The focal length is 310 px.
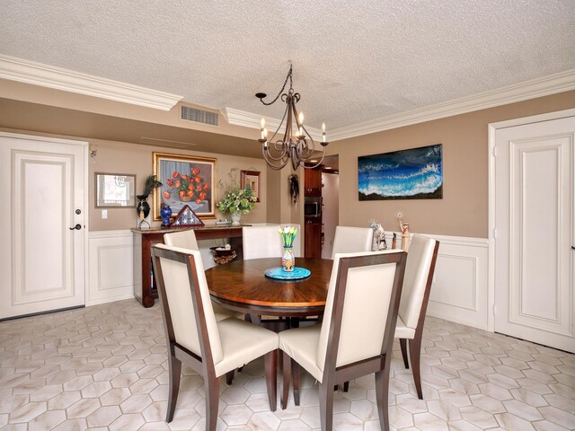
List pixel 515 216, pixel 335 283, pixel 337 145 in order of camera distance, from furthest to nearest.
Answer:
1. pixel 337 145
2. pixel 515 216
3. pixel 335 283

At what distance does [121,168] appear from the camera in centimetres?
405

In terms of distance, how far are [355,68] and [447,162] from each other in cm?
162

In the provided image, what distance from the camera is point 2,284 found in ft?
11.1

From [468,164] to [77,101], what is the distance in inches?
151

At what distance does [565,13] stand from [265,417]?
2.98 metres

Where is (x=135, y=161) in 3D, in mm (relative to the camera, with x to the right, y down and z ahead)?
(-2007, -716, 4133)

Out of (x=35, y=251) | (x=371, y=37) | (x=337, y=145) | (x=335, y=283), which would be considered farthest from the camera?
(x=337, y=145)

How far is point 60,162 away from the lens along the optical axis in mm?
3672

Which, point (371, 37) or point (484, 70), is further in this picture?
point (484, 70)

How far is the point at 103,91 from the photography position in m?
2.83

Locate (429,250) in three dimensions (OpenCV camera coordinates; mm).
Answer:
(898, 224, 1978)

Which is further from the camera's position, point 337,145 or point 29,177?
point 337,145

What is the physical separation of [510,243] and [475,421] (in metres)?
1.89

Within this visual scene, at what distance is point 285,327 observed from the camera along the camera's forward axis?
222 cm

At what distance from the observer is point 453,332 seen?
312cm

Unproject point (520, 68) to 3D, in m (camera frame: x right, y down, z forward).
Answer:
(1.93, -1.22, 2.60)

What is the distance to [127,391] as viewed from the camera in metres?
2.08

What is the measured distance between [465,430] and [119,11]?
310 centimetres

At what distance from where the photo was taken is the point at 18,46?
2.23 metres

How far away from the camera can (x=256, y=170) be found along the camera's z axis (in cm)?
534

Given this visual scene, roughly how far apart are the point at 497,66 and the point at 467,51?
46 centimetres

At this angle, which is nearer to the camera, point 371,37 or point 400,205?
point 371,37
